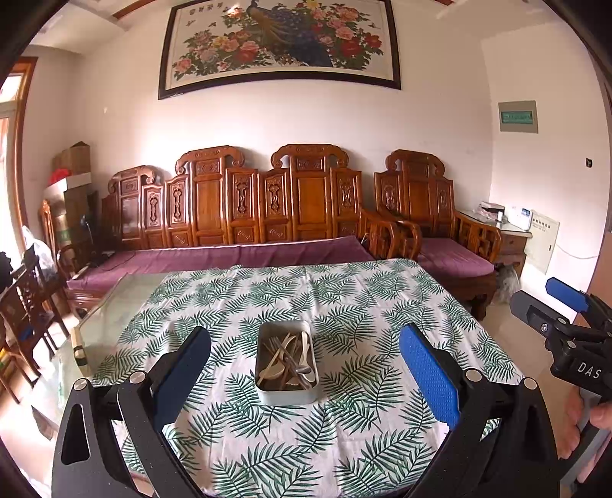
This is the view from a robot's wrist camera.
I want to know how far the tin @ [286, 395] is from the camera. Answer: Approximately 0.38 metres.
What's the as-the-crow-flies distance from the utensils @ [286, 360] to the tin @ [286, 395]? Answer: Roughly 0.11 metres.
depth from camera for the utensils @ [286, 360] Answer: It's 0.48 metres away.
